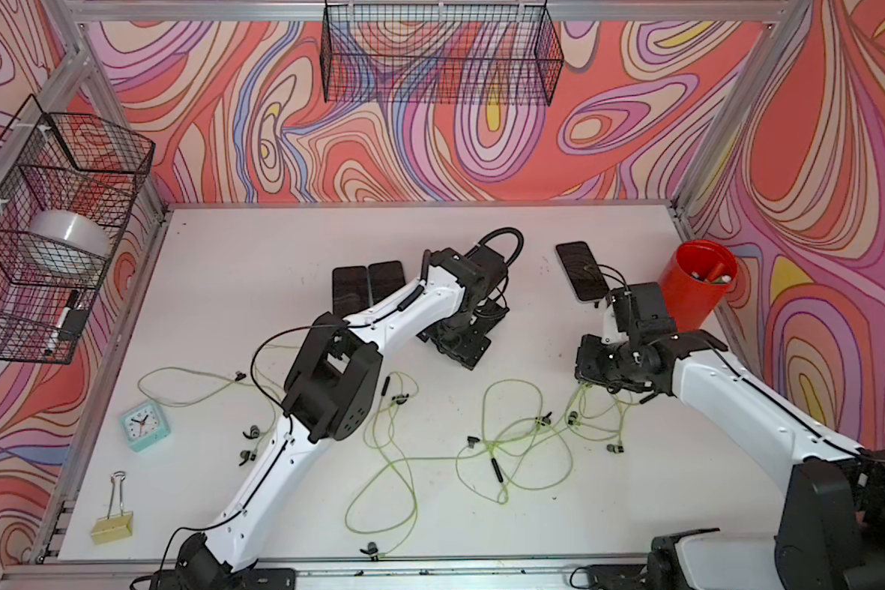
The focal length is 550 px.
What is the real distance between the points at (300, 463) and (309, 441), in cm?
3.0
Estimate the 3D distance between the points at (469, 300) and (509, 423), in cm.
27.2
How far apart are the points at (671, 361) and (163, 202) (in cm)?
108.1
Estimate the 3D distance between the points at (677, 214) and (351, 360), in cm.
97.2
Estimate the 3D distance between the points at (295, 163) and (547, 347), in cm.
64.2
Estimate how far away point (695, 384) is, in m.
0.59
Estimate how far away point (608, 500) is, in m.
0.84
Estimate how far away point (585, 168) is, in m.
1.20
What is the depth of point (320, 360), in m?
0.63
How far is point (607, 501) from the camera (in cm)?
83.8
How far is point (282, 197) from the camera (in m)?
1.24
